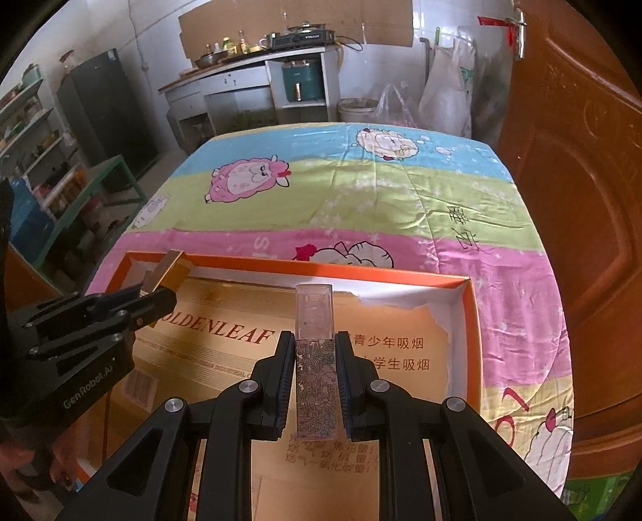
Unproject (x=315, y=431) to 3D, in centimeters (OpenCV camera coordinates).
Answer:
(-0.1, 6.8, 9.2)

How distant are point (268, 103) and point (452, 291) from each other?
1.83m

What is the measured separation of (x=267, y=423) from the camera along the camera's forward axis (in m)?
0.06

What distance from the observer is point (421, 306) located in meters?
0.16

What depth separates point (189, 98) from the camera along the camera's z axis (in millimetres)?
1211

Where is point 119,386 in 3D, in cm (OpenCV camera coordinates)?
(-16.5, 9.4, 14.2)

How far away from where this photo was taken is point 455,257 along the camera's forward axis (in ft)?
0.62

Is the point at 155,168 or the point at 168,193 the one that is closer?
the point at 168,193

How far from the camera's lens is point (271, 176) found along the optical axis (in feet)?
0.94

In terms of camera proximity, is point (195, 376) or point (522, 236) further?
point (522, 236)

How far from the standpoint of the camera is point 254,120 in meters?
1.48

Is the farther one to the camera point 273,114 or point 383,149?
point 273,114

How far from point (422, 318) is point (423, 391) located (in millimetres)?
50

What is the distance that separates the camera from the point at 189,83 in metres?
1.10

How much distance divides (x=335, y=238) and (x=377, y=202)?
6.4 centimetres

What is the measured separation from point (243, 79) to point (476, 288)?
5.211ft

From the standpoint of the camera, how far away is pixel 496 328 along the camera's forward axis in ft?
0.48
